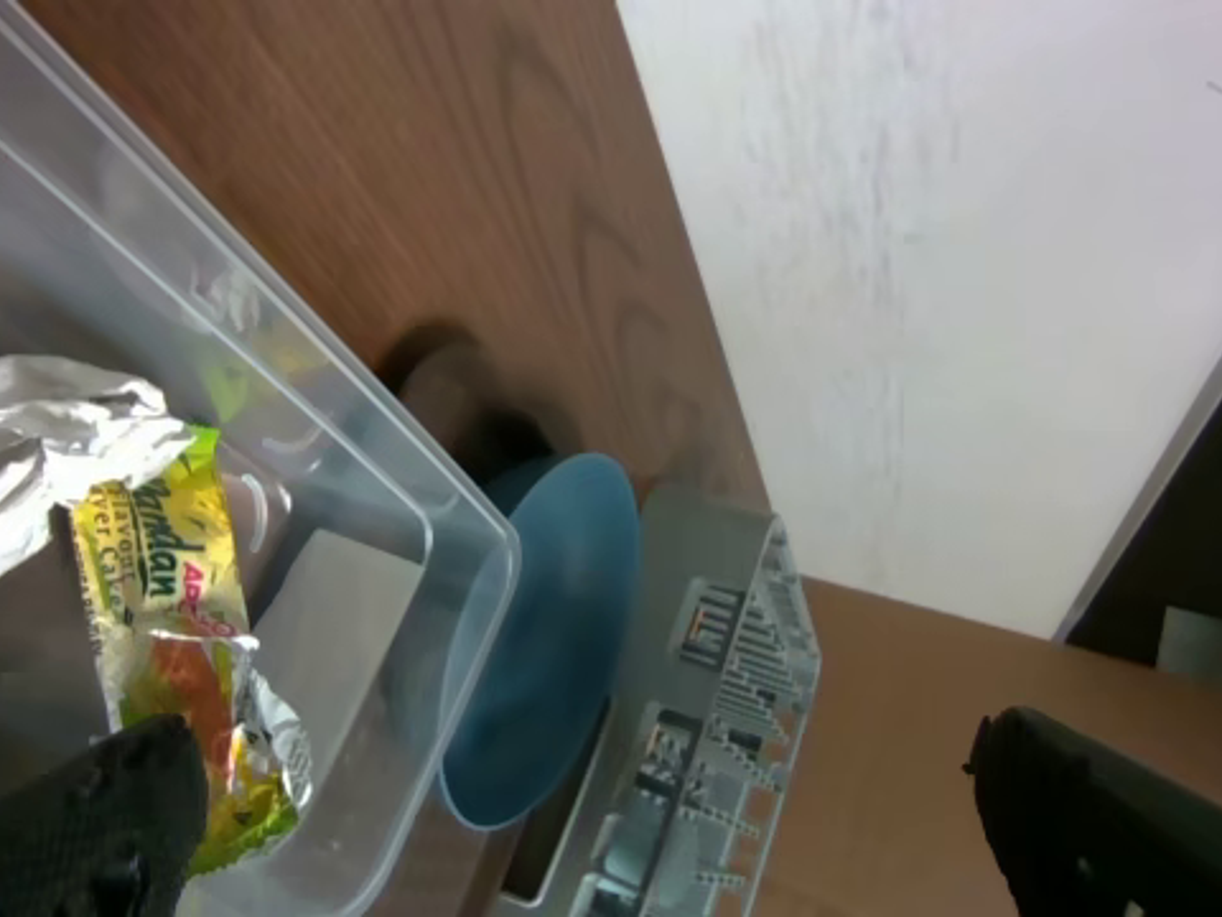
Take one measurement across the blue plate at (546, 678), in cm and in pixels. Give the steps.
Actual span ≈ 19.8 cm
Edge pixels: (516, 819), (575, 457)
Span in the image = sqrt((575 - 516)^2 + (819 - 457)^2) = 367 px
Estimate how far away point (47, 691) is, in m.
0.241
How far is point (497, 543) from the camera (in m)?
0.278
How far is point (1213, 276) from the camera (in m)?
0.479
